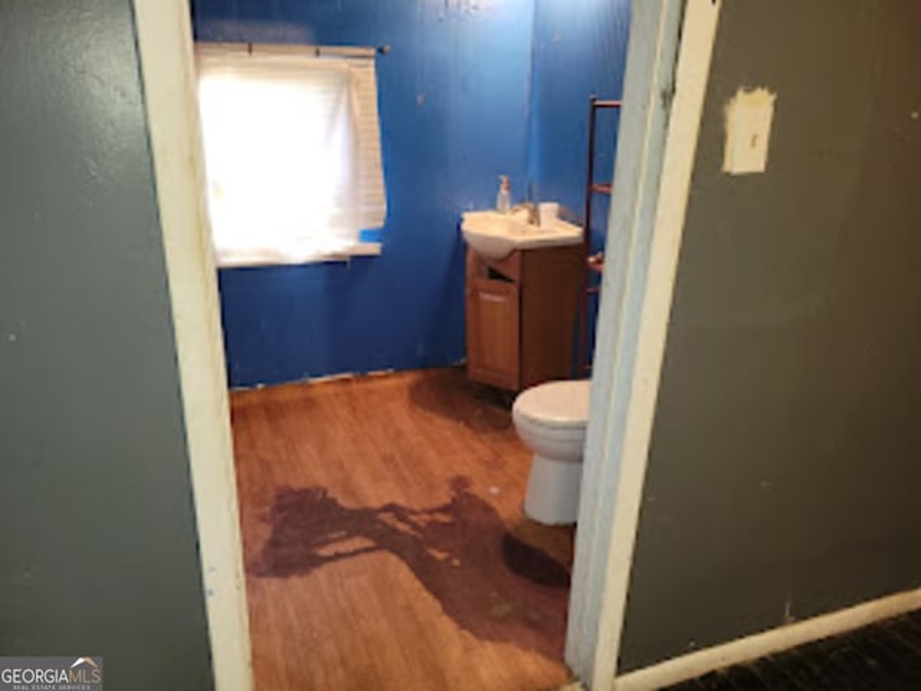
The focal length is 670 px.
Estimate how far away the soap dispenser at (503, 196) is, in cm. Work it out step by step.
Opposite edges: (506, 174), (503, 213)
Actual span ≈ 19.1 cm
Span in the image = √((506 − 503)² + (213 − 174)²) = 39 px
Depth = focal length × actual span ÷ span in the image = 670 × 19.1 ÷ 39 = 328.1 cm
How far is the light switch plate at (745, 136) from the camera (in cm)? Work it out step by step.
Opposite edges: (752, 88), (740, 175)
Actual span ≈ 16.3 cm
Span in the image = √((752 − 740)² + (175 − 88)²) = 88 px
Depth = focal length × actual span ÷ span in the image = 670 × 16.3 ÷ 88 = 124.1 cm
